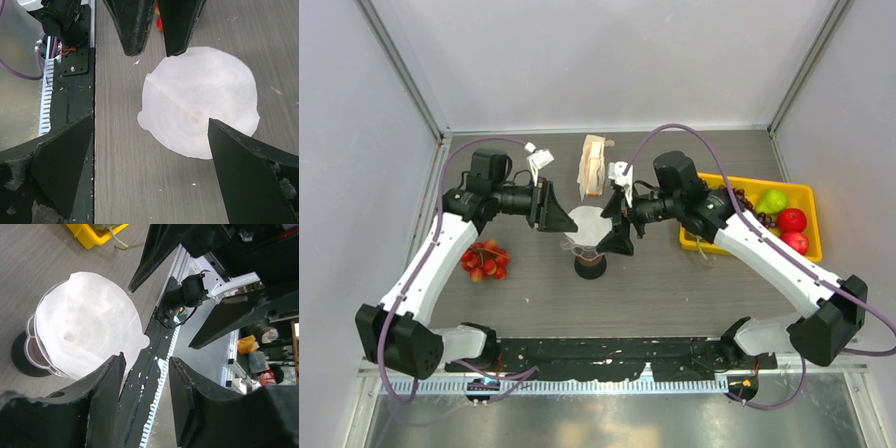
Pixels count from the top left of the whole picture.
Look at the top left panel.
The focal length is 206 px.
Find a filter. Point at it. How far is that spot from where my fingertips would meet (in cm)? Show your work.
Where the fingertips would meet: at (148, 123), depth ≈ 14.9 cm
Filter: at (202, 101), depth ≈ 19.3 cm
Forward = object depth − fingertip depth = 19.3 − 14.9 = 4.4 cm
Right of the fingertips ≈ 4.9 cm
Down from the fingertips ≈ -1.5 cm
Distance = √(forward² + right² + down²) = √(4.4² + 4.9² + (-1.5)²) = 6.8 cm
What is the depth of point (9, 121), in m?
0.468
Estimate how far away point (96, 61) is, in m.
0.483
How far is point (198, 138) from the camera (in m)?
0.185
